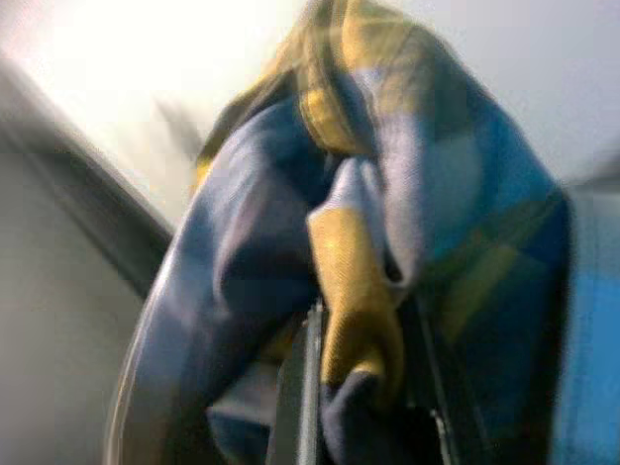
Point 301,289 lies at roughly 10.0 cm from the camera.
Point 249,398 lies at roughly 9.8 cm from the camera.
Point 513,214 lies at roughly 9.5 cm from the camera.
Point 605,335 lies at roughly 8.3 cm from the camera.
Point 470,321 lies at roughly 9.1 cm from the camera.
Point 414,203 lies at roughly 7.4 cm from the camera.
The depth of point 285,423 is 6.5 cm.
